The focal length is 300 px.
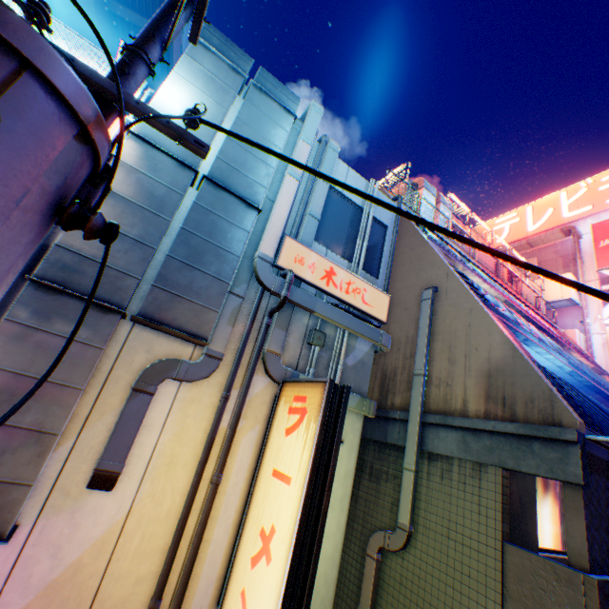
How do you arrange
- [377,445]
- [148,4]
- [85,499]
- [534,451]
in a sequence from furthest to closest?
[148,4], [377,445], [534,451], [85,499]

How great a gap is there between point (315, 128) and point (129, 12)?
18.4m

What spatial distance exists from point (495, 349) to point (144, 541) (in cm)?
686

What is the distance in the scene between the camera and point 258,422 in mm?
5066

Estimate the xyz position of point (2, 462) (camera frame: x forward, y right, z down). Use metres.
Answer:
(3.11, -3.08, 1.62)

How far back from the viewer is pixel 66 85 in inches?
44.4

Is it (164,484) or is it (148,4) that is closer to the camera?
(164,484)

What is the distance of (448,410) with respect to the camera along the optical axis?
6.65 m

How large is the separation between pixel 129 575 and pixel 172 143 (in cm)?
601

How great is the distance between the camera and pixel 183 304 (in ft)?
14.3

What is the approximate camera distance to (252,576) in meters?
3.71

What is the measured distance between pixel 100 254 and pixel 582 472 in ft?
24.7

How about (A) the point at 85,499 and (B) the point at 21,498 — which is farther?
(A) the point at 85,499

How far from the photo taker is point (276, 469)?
421cm

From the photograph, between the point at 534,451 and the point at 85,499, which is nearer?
the point at 85,499

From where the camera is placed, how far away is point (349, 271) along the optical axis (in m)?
6.46

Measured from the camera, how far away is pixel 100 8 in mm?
16000

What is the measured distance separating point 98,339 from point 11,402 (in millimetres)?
987

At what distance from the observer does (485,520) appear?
5289 mm

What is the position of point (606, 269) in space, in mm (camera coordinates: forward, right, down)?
(22672, 22495, -2586)

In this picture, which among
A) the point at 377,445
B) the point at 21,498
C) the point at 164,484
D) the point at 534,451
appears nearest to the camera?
the point at 21,498

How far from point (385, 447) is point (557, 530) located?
4251mm

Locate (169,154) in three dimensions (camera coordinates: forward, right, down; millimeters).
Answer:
(4691, -2074, -2309)
